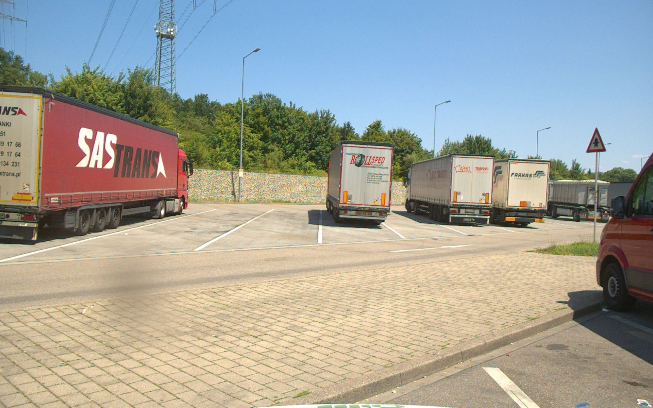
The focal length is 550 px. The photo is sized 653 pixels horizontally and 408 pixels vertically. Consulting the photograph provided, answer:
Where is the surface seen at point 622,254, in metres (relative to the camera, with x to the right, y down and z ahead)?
(4.20, 0.74, 7.95)

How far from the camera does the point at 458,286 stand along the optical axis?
916 centimetres

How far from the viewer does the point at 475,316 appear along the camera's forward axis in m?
6.92

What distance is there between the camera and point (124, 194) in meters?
20.7

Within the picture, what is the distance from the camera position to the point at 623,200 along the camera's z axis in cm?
785

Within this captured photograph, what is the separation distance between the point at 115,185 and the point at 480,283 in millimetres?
14769

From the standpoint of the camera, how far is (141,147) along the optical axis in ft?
73.6

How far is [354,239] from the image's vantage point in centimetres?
2099

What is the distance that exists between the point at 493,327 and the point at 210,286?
4.75m

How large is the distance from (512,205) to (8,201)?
88.6 ft

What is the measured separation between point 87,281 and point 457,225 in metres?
24.9

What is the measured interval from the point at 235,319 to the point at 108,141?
14.6 metres

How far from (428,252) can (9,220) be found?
1158cm

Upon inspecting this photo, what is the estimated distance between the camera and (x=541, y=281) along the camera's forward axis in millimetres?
9862

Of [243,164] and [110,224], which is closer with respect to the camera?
[110,224]

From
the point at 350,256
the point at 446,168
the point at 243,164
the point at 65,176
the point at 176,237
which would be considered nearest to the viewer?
the point at 350,256

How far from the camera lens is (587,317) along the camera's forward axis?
750cm

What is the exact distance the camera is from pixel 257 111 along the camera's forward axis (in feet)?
185

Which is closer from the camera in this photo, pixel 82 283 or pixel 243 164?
pixel 82 283

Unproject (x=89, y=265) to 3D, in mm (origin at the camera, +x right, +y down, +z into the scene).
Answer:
(-5177, 1325, 11759)

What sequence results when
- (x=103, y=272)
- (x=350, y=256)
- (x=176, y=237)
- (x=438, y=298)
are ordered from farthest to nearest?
(x=176, y=237), (x=350, y=256), (x=103, y=272), (x=438, y=298)

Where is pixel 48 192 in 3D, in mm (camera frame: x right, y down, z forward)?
(-7777, -222, 15064)

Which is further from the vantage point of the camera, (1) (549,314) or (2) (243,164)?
(2) (243,164)
